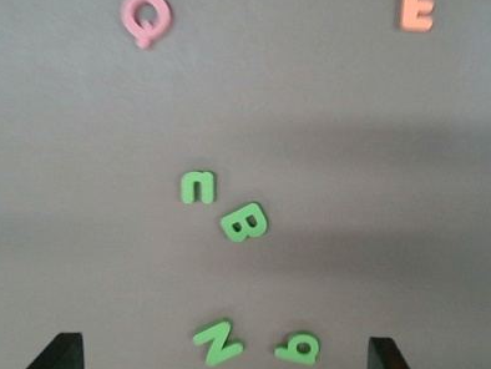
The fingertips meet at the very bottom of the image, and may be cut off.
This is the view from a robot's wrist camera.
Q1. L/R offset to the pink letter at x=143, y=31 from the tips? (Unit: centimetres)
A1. 7.0 cm to the left.

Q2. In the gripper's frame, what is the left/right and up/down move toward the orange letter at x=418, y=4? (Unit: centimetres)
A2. You'd move 12.2 cm to the right and 16.7 cm up.

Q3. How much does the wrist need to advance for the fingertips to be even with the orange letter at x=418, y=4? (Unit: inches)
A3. Approx. 7.3 in.

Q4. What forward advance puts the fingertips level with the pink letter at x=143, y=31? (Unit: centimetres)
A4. Still 19.2 cm.

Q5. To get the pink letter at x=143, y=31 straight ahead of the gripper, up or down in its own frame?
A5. In the tool frame, the vertical direction toward the pink letter at x=143, y=31 is up.

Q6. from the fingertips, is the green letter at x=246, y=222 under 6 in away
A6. no

